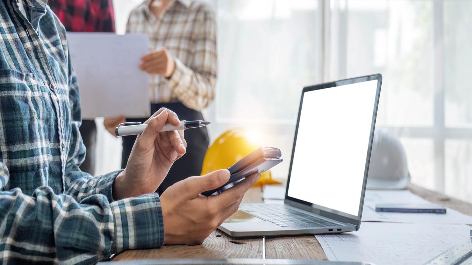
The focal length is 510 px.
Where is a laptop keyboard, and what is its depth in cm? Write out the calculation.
Location: (285, 216)
Edge pixels: (241, 206), (338, 225)
Apparent span = sqrt((338 - 241)**2 + (225 - 206)**2) = 99 px
Actual span ~ 15.2 cm
Depth = focal length * actual span / apparent span = 510 * 15.2 / 99 = 78.3 cm
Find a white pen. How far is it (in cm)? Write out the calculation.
Location: (166, 127)
Edge pixels: (114, 130), (210, 122)
Apparent span = sqrt((210 - 114)**2 + (130 - 122)**2) = 96 px
Actual span ~ 13.8 cm
Depth = focal length * actual span / apparent span = 510 * 13.8 / 96 = 73.3 cm
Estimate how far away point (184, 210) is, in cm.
62.1
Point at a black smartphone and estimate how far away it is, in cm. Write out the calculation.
Location: (249, 167)
Edge pixels: (202, 194), (279, 149)
Apparent span = sqrt((279 - 202)**2 + (194 - 149)**2) = 89 px
Actual span ~ 11.1 cm
Depth = focal length * actual span / apparent span = 510 * 11.1 / 89 = 63.6 cm
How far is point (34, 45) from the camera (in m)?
0.764
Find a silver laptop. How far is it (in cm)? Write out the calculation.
Location: (322, 164)
Edge pixels: (283, 233), (373, 75)
Apparent span = sqrt((373 - 283)**2 + (233 - 75)**2) = 182 px
Actual span ~ 27.5 cm
Depth = focal length * actual span / apparent span = 510 * 27.5 / 182 = 77.1 cm
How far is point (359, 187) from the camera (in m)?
0.713
